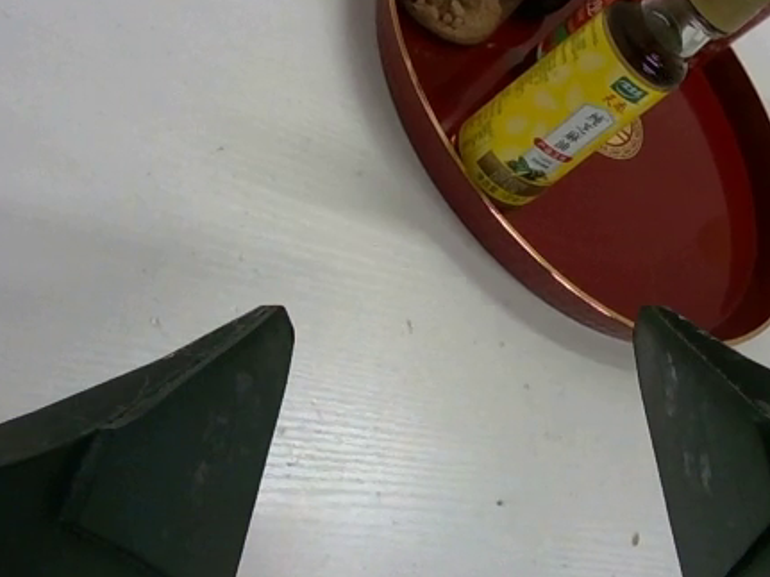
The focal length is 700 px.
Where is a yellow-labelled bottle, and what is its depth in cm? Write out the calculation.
Location: (620, 65)
Opposite edges: (594, 19), (658, 101)
Span in the image = √((658 - 594)² + (101 - 19)²) = 104 px
True span ≈ 3.5 cm
Distance from the camera = focal length × true span / span in the image = 700 × 3.5 / 104 = 23.6 cm
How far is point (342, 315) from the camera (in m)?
0.248
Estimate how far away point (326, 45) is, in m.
0.296
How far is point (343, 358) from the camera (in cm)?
24.2
